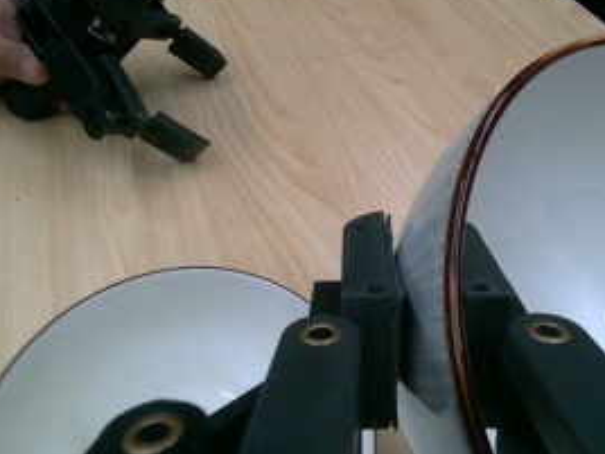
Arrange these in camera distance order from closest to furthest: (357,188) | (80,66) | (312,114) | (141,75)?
(80,66) → (357,188) → (312,114) → (141,75)

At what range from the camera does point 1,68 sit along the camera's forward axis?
341 mm

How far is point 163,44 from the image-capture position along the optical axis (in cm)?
44.3

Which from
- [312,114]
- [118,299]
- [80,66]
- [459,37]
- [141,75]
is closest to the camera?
[118,299]

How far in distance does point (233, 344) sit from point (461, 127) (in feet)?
0.795

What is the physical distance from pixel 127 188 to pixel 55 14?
4.26 inches

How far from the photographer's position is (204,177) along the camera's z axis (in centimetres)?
34.5

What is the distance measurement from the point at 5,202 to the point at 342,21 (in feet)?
1.029

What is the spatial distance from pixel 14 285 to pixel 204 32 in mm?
269

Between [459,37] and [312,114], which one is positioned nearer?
[312,114]

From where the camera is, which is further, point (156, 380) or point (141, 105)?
point (141, 105)

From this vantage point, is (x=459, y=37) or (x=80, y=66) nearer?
(x=80, y=66)

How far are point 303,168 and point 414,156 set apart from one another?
0.081m

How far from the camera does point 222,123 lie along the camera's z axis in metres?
0.378

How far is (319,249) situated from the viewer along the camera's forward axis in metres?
0.304

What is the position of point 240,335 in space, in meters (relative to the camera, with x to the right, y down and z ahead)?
(-0.028, 0.051, 0.237)

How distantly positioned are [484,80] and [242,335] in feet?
1.005

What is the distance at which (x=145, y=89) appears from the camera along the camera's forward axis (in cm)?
40.4

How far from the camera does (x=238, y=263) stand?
0.301 meters

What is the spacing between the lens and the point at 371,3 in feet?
1.582

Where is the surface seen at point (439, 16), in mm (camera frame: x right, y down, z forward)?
(135, -207, 466)

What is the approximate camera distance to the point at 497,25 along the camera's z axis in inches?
17.95

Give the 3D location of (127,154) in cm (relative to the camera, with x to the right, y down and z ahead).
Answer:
(-12.0, -5.1, 36.1)
